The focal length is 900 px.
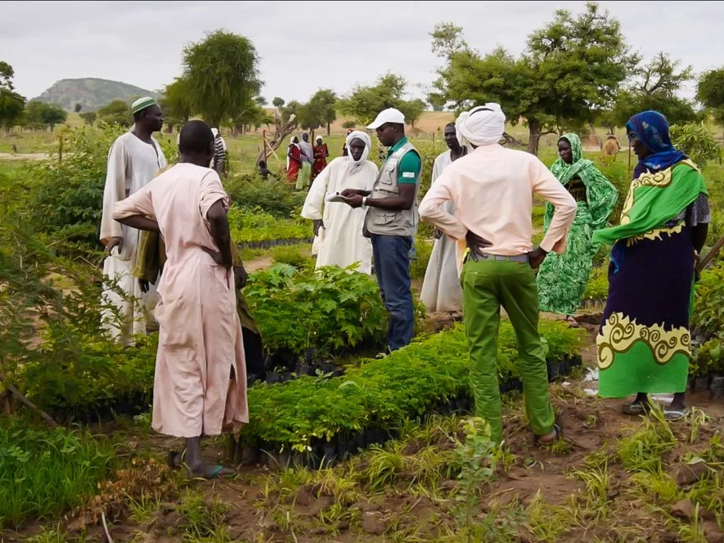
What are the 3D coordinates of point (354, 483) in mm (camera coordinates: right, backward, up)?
(-37, -4606, -1087)

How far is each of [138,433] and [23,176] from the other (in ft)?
22.8

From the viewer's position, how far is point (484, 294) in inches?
187

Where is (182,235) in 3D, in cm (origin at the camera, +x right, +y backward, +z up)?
(-93, -468, 18)

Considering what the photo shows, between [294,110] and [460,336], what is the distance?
57261 millimetres

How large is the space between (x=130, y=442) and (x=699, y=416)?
10.9 ft

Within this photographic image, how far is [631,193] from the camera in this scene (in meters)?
5.49

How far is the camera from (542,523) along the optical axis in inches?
160

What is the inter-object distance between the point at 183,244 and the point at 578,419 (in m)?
2.59

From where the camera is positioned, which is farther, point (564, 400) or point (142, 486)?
point (564, 400)

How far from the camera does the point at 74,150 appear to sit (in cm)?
1186

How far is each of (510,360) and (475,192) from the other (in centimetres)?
181

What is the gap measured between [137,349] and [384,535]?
2.41 metres

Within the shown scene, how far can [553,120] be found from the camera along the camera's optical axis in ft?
110

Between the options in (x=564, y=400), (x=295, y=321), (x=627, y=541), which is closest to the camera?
(x=627, y=541)

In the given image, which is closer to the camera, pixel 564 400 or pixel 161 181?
pixel 161 181

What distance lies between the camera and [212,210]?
180 inches

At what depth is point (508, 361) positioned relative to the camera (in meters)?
6.08

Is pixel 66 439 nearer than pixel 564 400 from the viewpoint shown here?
Yes

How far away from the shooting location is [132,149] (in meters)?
6.69

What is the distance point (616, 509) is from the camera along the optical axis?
423 centimetres

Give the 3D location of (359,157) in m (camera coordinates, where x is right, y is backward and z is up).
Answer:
(-0.02, -8.62, 1.09)

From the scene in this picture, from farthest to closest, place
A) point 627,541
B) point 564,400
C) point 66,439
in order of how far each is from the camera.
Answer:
1. point 564,400
2. point 66,439
3. point 627,541
